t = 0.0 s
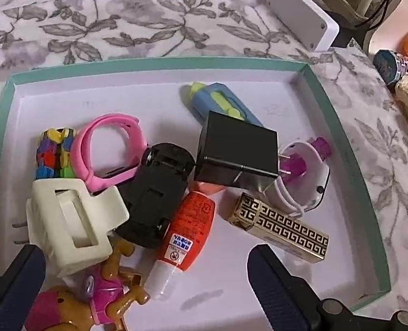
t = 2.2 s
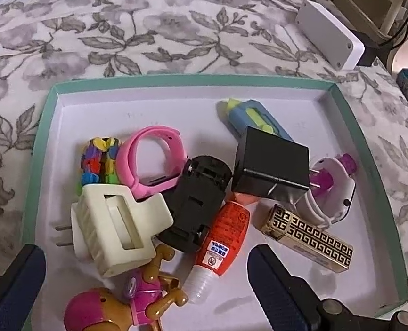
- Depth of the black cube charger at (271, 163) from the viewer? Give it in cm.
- 18.9 centimeters
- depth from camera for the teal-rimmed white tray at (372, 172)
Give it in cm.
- 23.9 centimeters
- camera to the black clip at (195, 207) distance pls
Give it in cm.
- 19.2 centimeters
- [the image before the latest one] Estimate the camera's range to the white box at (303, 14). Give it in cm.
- 32.3 centimeters
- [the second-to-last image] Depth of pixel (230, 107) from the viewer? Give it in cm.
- 23.9 centimeters
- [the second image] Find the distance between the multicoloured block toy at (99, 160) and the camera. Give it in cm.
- 19.4 centimeters
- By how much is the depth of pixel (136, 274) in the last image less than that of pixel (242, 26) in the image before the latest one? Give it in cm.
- 16.9 centimeters
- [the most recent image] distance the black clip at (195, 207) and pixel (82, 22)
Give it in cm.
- 29.3 centimeters
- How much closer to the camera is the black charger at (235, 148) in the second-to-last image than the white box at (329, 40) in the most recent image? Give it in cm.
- 16.2 centimeters
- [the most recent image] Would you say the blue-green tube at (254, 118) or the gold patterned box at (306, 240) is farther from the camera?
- The blue-green tube
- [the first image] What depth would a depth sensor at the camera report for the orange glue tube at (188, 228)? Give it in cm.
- 17.9 centimeters
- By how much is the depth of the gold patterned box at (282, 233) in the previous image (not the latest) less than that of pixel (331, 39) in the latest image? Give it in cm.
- 14.2 centimeters
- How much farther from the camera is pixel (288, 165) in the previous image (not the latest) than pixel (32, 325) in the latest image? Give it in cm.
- 7.6 centimeters
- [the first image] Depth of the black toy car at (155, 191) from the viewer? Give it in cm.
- 18.1 centimeters
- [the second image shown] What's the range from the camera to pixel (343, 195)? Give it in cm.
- 20.8 centimeters
